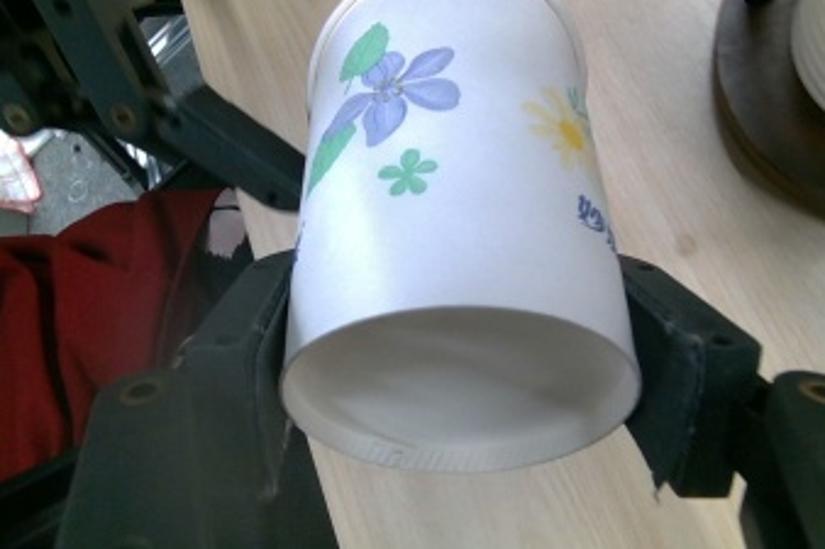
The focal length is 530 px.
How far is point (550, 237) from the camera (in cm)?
6.5
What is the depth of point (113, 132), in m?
0.12
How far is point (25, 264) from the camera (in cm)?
34.1
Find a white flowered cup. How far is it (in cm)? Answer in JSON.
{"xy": [462, 364], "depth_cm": 7.0}
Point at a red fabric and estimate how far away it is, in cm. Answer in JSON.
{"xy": [28, 315], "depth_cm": 31.2}
